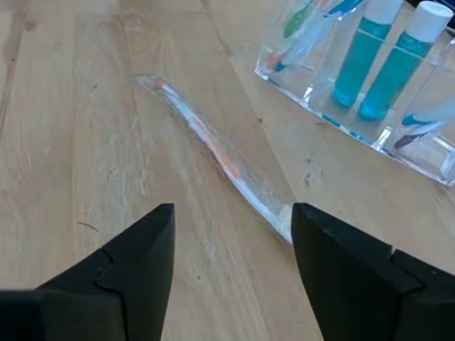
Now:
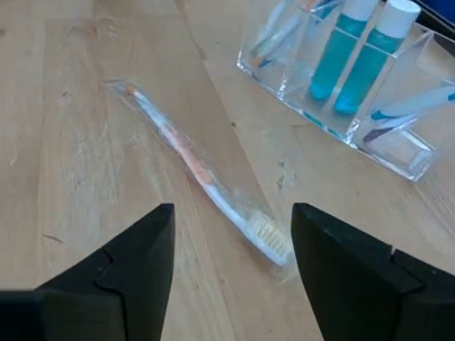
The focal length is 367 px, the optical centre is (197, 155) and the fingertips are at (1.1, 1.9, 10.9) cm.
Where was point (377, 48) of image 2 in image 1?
[408, 52]
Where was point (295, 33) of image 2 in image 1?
[316, 35]
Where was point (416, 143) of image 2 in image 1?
[448, 148]
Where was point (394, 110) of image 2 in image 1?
[427, 116]
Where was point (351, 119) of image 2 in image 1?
[381, 126]
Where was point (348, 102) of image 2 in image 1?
[374, 107]
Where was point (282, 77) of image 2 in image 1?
[304, 82]
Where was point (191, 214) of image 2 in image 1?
[221, 207]
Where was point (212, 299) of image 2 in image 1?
[243, 290]
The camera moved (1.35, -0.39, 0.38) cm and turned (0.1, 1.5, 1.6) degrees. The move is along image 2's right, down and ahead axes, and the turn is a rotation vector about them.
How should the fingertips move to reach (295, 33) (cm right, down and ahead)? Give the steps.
Same point in image 1: (316, 35)
Lens distortion: small
With the camera's turn undone = (316, 35) rotated by (-0.1, -1.5, -1.6) degrees = (302, 34)
Shift in x = 302 − 295 = 7 px, too small to triangulate
Estimated depth ≈ 30.4 cm
Right of the camera = (x − centre x) × depth / focal length = (295 − 197) × 30.4 / 367 = 8.1 cm
Down from the camera = (y − centre y) × depth / focal length = (33 − 155) × 30.4 / 367 = -10.1 cm
Offset = (right, down, depth) − fingertips = (8.1, -10.1, 30.4) − (1.1, 1.9, 10.9) = (7.0, -12.0, 19.5) cm
Between the fingers? no
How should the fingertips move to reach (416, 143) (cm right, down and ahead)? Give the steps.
Same point in image 1: (448, 148)
Lens distortion: small, but the shift is too small to rely on once the turn is undone
Estimated depth ≈ 29.9 cm
Right of the camera ≈ 18.0 cm
Down from the camera ≈ -1.0 cm
Offset = (right, down, depth) − fingertips = (18.0, -1.0, 29.9) − (1.1, 1.9, 10.9) = (16.9, -2.9, 19.0) cm
Between the fingers? no
